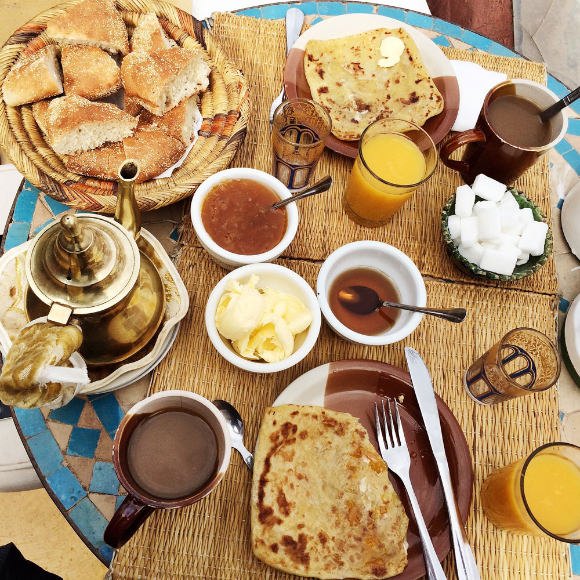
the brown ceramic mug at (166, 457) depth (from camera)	629 mm
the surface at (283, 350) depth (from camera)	656 mm
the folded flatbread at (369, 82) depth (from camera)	801 mm
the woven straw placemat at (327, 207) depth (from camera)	773 mm
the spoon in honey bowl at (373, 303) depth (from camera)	710 mm
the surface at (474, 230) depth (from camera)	710 mm
